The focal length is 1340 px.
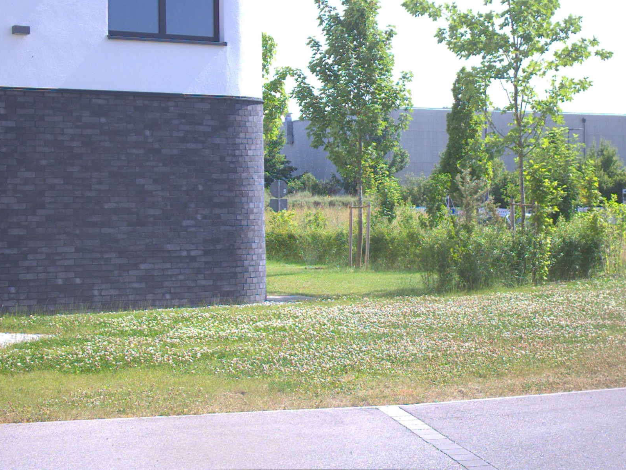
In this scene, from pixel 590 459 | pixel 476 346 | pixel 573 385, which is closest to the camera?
pixel 590 459

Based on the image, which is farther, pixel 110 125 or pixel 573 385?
pixel 110 125

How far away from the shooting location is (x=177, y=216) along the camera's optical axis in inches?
713

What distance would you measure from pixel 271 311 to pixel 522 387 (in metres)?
7.05

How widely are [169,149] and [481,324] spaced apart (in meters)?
5.65

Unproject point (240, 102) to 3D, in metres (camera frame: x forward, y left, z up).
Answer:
(18.58, 1.01, 1.82)

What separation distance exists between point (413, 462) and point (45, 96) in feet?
34.6

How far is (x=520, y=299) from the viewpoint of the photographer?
57.4 ft

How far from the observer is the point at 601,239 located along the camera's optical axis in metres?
21.3

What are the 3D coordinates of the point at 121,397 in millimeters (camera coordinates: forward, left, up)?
(10252, 1461, -1232)

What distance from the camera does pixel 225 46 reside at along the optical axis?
18464mm

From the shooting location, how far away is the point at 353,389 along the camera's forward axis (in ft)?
33.6

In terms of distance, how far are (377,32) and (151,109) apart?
1116cm

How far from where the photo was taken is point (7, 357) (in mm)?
12587

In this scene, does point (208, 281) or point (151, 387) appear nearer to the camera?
point (151, 387)

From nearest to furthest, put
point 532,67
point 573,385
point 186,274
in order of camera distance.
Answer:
point 573,385, point 186,274, point 532,67

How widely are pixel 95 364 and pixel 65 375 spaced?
446mm

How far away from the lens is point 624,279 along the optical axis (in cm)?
2017

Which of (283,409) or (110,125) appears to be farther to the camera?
(110,125)

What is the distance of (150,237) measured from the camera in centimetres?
1791

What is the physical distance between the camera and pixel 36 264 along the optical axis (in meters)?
17.1

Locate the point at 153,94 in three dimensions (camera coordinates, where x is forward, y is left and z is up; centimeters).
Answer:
(1792, 212, 186)

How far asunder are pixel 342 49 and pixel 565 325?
14871 millimetres
